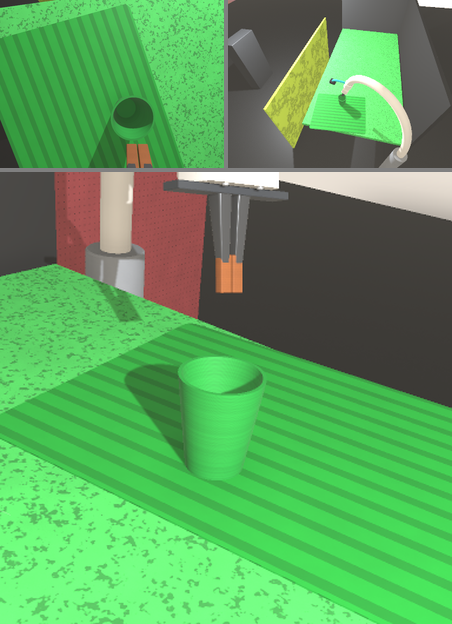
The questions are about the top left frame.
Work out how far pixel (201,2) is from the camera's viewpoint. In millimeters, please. Its depth is about 279 millimeters.
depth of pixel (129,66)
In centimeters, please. Maybe 27.4 centimeters.
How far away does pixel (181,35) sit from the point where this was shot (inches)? It's about 10.9 inches away.
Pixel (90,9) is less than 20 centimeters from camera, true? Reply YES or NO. NO
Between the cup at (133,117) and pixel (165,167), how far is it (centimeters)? About 14.9 centimeters.
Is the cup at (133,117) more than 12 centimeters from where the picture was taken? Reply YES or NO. YES
